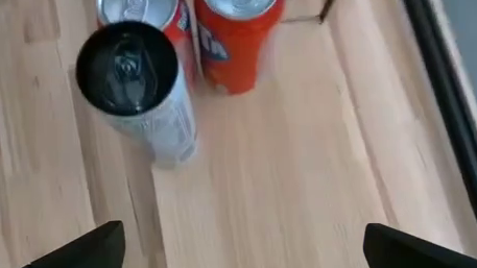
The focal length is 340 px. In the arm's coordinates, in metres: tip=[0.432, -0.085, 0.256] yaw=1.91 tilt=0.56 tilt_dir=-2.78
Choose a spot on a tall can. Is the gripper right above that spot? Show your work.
Tall can: at (135, 86)
Where the gripper would land: (237, 242)
Gap right in the picture: about -0.058 m
Gap up in the picture: about 0.081 m
Picture right, in the arm's axes = (cos(yaw), sin(yaw)) = (cos(1.91), sin(1.91)) = (-0.333, 0.943)
Picture up, in the arm's axes = (-sin(yaw), cos(yaw)) = (-0.943, -0.333)
Move = gap right * picture right + gap up * picture up = -0.058 * (-0.333, 0.943) + 0.081 * (-0.943, -0.333) = (-0.057, -0.082) m
New position = tip + move = (0.432, -0.085) + (-0.057, -0.082) = (0.375, -0.167) m
Distance to move = sqrt((-0.057)^2 + (-0.082)^2) = 0.100 m
Lined up (within 0.02 m)? 0.100 >= 0.02, so no
